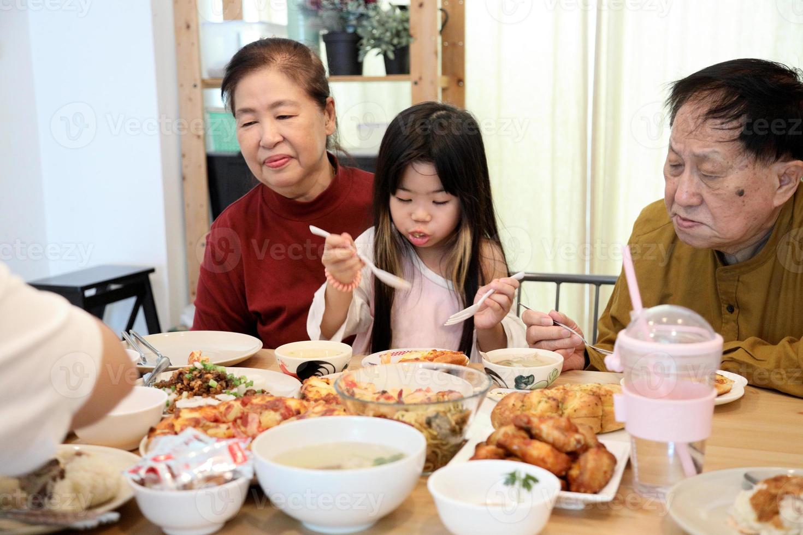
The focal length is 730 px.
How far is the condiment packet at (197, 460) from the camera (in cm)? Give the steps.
Edge pixels: (127, 471), (250, 454)
Physical size ≈ 14.0 cm
Size in pixels = sqrt((250 - 127)^2 + (471 - 454)^2) = 124 px
Depth = focal length * physical size / size in pixels = 730 * 14.0 / 124 = 82.4 cm
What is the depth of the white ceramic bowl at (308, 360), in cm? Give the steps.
Edge pixels: (279, 366), (352, 349)
Physical size ≈ 14.0 cm
Size in pixels = sqrt((352 - 279)^2 + (366 - 349)^2) = 75 px
Depth = focal length * physical size / size in pixels = 730 * 14.0 / 75 = 136.3 cm
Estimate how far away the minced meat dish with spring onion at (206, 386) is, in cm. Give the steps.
Edge pixels: (169, 412), (261, 390)
Physical size ≈ 15.9 cm
Size in pixels = sqrt((261 - 169)^2 + (412 - 390)^2) = 95 px
Depth = focal length * physical size / size in pixels = 730 * 15.9 / 95 = 122.2 cm
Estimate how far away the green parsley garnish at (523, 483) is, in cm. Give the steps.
Edge pixels: (514, 497), (536, 477)
Physical size ≈ 3.3 cm
Size in pixels = sqrt((536 - 514)^2 + (497 - 477)^2) = 30 px
Depth = focal length * physical size / size in pixels = 730 * 3.3 / 30 = 80.3 cm
